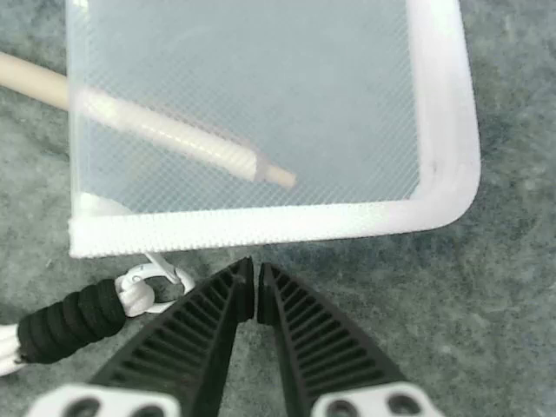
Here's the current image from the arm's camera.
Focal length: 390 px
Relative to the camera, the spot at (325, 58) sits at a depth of 145 mm.
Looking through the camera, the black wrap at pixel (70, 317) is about 122 mm away.
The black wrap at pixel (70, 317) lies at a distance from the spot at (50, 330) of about 8 mm.
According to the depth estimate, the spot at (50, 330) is 122 mm from the camera.
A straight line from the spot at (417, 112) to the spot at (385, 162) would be 22 mm long.
